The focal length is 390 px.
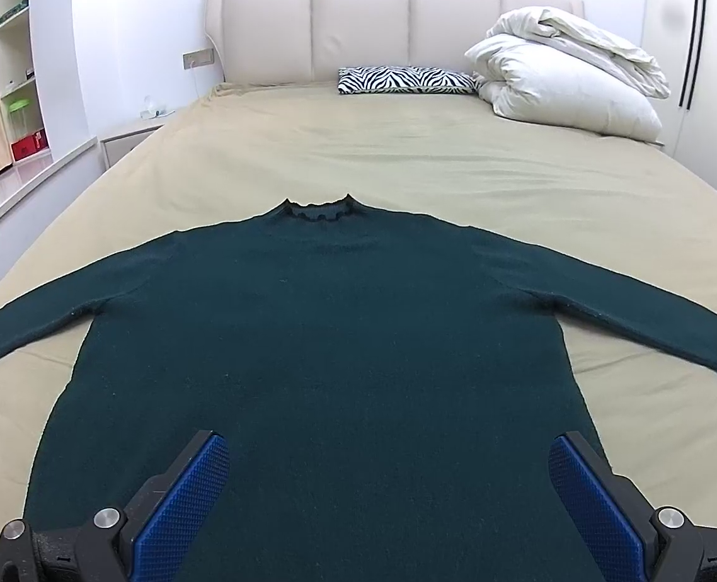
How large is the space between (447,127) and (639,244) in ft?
1.844

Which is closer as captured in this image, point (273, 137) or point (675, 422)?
point (675, 422)

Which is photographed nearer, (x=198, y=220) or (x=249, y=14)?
(x=198, y=220)

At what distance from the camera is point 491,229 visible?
0.480 meters

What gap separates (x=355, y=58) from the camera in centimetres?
143.8

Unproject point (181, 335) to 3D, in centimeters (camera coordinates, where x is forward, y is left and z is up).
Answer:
(31.5, 15.3, -3.5)

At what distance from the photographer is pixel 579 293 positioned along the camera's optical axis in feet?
1.148

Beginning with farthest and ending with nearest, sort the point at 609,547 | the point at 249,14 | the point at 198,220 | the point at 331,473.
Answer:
the point at 249,14, the point at 198,220, the point at 331,473, the point at 609,547

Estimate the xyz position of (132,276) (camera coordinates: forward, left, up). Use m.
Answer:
(0.384, 0.249, 0.021)

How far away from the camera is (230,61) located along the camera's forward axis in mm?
1446

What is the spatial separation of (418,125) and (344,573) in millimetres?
925

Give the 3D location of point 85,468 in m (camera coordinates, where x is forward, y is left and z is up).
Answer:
(0.209, 0.197, -0.118)

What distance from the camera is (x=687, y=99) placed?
47.01 inches

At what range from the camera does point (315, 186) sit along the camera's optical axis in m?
0.584

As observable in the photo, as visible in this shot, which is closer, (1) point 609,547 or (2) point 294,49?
(1) point 609,547

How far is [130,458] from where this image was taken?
221 millimetres

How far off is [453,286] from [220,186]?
425mm

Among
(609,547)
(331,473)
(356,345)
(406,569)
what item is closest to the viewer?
(609,547)

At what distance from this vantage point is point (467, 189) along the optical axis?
0.581 m

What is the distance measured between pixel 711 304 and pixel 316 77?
157.4cm

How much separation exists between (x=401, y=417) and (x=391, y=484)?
2.00 inches

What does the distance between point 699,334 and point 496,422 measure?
0.281 m

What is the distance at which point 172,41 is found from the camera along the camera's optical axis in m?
1.436
